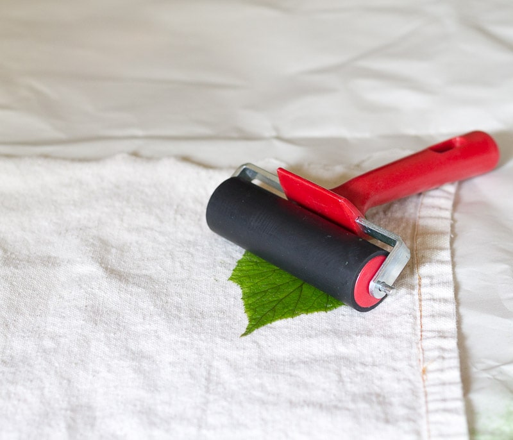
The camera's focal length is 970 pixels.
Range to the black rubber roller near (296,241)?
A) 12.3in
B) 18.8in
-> B)
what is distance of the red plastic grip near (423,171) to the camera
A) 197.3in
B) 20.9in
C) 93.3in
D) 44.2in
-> B)
